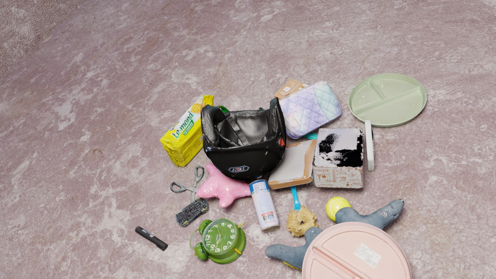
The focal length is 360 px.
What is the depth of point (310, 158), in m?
0.954
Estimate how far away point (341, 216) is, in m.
0.790
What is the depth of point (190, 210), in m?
1.048
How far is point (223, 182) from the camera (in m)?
1.031
